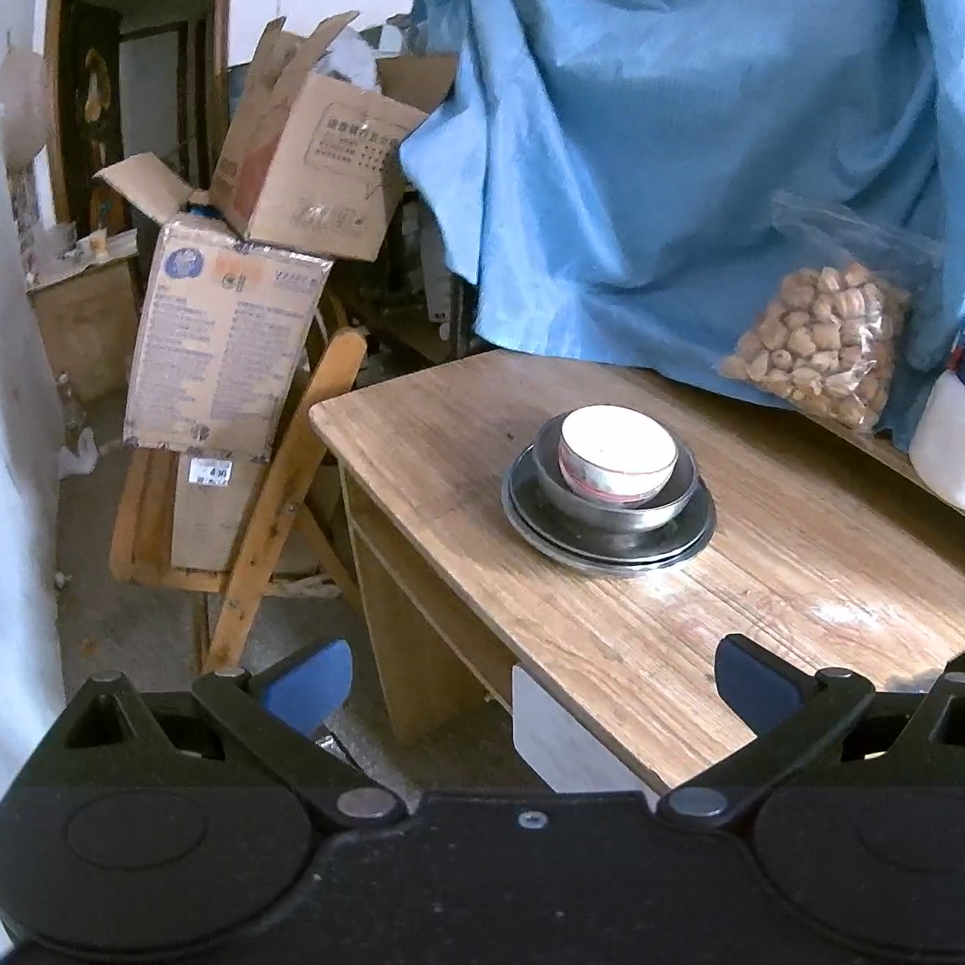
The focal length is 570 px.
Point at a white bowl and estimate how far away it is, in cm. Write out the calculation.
Position in the image: (617, 455)
Opposite edges: (559, 448), (676, 461)
Apparent span = sqrt((676 - 559)^2 + (461 - 448)^2) = 118 px
Actual span: about 8.5 cm
Distance from the camera = focal length * actual span / apparent span = 570 * 8.5 / 118 = 41.1 cm
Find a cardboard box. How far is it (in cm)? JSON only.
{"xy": [310, 175], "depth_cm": 49.0}
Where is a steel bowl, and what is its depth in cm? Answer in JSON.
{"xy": [654, 512], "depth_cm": 38.5}
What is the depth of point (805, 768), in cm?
6.4
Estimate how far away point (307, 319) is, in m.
0.60
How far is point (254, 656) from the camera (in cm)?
108.2
